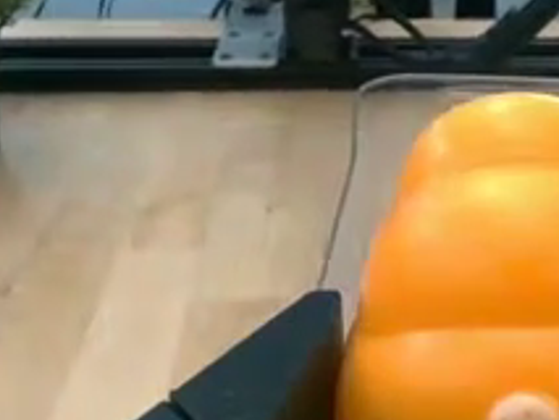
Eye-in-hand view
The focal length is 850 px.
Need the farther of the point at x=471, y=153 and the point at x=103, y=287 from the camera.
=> the point at x=103, y=287
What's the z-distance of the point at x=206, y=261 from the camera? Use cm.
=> ~50.0 cm
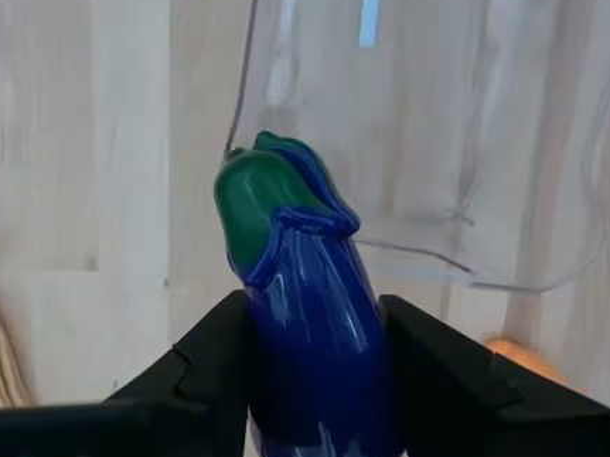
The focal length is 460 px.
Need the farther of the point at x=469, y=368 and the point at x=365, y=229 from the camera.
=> the point at x=365, y=229
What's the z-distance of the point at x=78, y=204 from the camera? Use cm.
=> ~28.8 cm
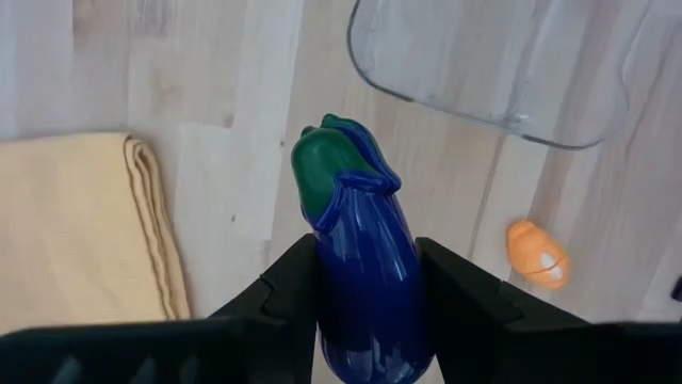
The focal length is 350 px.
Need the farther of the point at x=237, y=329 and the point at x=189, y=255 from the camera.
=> the point at x=189, y=255
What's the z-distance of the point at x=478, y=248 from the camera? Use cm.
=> ~33.1 cm
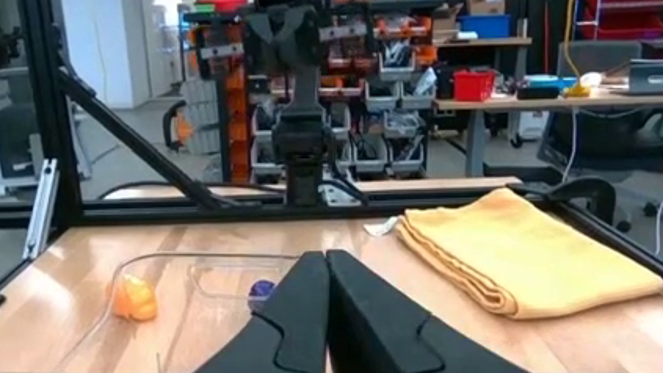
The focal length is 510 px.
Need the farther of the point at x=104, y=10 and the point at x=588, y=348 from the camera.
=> the point at x=104, y=10
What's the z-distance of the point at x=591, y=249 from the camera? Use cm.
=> ~55.2 cm
